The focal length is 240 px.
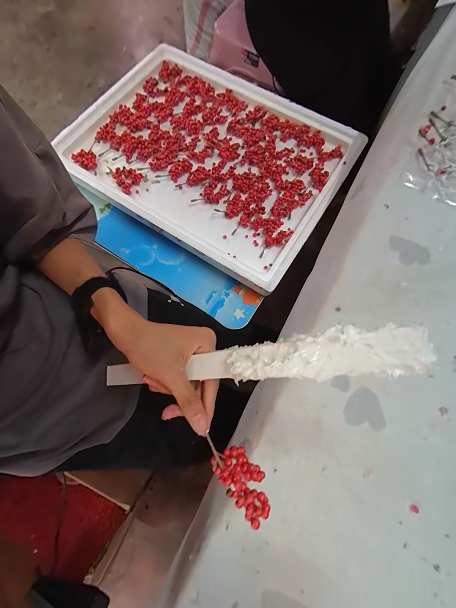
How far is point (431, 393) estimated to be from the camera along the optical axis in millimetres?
279

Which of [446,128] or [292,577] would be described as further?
[446,128]

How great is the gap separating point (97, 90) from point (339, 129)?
1.475m

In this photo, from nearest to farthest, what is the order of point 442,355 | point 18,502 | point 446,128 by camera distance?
1. point 442,355
2. point 446,128
3. point 18,502

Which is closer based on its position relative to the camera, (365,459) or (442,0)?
(365,459)

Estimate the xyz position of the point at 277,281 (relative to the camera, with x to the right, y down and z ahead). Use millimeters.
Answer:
(95, -44, 465)

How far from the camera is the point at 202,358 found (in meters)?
0.236

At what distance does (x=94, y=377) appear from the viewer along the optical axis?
0.354 metres

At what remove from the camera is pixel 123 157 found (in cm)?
56.8

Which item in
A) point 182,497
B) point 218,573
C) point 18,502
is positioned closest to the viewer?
point 218,573

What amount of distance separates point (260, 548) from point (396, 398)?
21.0 centimetres

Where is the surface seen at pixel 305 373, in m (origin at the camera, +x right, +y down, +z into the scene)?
(0.058, 0.051, 0.183)

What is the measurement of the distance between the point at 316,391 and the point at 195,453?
10.70 inches

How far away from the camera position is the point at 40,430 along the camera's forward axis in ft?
1.061

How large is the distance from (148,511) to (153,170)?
106.7 cm

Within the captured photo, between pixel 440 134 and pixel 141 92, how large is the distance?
0.679m

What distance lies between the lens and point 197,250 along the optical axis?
18.87 inches

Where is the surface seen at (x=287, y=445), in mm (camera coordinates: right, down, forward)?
(64, 152, 267)

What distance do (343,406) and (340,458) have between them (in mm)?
52

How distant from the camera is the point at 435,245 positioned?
12.56 inches

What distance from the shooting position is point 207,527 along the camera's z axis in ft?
0.856

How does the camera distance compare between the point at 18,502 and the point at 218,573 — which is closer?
the point at 218,573

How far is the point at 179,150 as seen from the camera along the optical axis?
1.863ft
